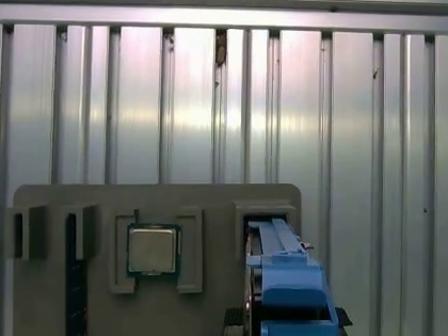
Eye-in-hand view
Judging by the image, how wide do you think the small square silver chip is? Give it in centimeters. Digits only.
3.3

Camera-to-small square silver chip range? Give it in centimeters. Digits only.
29.2

